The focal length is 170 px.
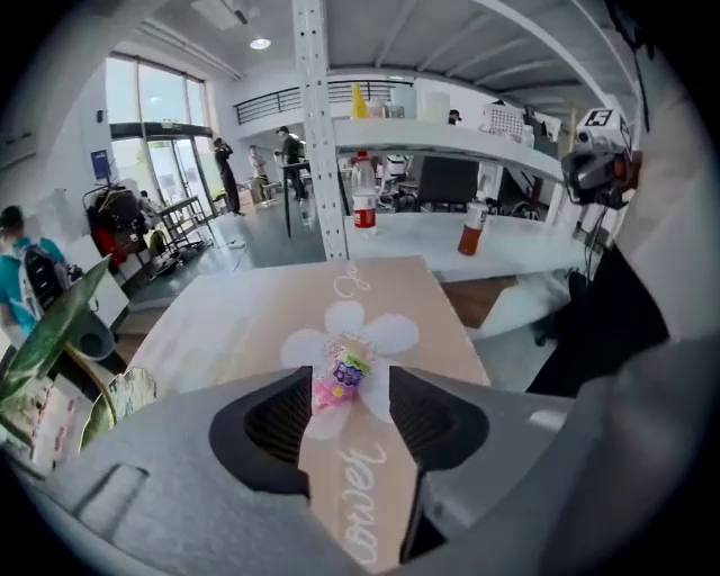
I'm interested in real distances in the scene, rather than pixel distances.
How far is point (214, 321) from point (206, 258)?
2.188 metres

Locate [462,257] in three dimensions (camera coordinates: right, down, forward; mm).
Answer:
(373, -98, 535)

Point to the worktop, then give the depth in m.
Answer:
(225, 327), 0.235 m

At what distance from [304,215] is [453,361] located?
2.149 metres

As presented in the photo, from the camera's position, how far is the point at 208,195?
3303mm

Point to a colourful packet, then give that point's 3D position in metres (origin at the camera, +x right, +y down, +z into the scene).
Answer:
(344, 378), at (-0.010, 0.080, 0.134)

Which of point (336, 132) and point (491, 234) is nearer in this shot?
point (336, 132)

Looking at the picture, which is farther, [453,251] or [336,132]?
[453,251]

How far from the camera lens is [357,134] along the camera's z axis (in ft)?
0.838

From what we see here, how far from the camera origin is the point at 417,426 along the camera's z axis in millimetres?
65

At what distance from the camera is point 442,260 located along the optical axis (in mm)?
523

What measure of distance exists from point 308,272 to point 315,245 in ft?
4.397

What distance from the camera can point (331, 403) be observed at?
13.3cm

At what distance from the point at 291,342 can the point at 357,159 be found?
2.028 ft

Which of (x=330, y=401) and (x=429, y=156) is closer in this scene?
(x=330, y=401)

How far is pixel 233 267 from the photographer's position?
142.8 centimetres

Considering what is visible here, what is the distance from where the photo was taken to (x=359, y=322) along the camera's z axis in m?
0.231

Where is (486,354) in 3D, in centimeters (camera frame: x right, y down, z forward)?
(74.5, 40.1, 79.4)

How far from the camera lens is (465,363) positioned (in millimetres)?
167
